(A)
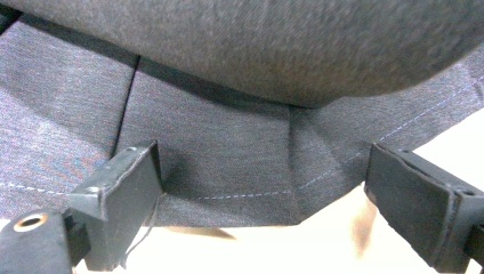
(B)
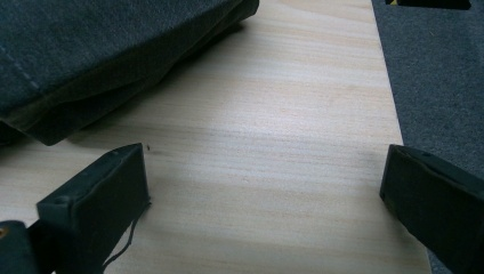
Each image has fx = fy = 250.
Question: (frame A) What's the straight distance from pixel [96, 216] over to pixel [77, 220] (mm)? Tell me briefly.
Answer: That's roughly 5 mm.

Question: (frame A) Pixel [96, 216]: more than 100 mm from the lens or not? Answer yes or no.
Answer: No.

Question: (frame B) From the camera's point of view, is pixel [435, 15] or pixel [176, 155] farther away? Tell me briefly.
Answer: The farther one is pixel [435, 15].

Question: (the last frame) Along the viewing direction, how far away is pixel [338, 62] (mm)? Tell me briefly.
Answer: I'd estimate 131 mm.

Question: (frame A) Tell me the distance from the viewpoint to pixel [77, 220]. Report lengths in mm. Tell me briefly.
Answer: Approximately 60 mm.

